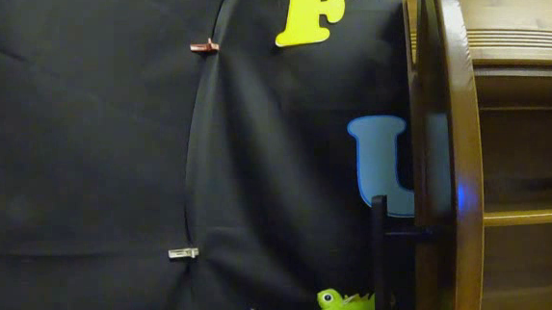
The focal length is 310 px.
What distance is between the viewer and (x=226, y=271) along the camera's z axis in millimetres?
909

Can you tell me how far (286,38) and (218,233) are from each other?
0.730 metres

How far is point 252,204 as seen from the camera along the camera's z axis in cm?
93.3

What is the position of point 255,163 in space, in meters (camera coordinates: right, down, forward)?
(-0.063, 0.027, 0.941)

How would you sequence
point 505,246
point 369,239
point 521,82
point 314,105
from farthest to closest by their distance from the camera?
point 314,105 > point 369,239 > point 505,246 > point 521,82

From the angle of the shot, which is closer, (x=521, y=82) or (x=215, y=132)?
(x=521, y=82)

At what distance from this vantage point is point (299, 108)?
921mm

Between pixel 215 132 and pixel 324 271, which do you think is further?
pixel 215 132

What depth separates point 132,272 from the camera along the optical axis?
25.71 inches

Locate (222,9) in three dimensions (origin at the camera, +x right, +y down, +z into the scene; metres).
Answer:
(-0.255, -0.636, 1.083)

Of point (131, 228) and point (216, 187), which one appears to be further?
point (216, 187)

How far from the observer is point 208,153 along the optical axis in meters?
0.953

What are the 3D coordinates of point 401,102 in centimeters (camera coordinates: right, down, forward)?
(34.7, -17.6, 81.2)

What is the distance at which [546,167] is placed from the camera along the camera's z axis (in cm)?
52.2

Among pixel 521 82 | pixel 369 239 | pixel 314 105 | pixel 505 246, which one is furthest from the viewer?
pixel 314 105

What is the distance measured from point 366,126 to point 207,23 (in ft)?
2.349

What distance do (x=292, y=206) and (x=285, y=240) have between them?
0.392ft

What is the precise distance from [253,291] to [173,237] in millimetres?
321

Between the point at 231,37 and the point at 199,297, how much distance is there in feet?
3.203

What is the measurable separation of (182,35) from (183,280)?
0.827 meters

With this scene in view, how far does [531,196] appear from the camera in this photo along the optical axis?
535mm

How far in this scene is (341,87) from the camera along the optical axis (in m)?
0.882

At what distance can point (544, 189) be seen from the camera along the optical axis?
1.708 ft
